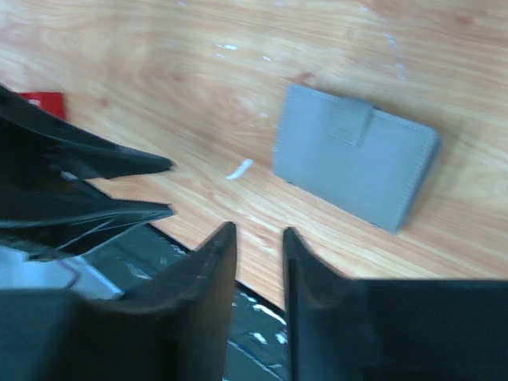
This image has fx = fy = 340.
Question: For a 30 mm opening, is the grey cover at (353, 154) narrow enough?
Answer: no

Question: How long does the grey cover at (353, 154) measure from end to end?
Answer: 10.4 cm

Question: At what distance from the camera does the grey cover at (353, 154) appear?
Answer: 22.4 cm

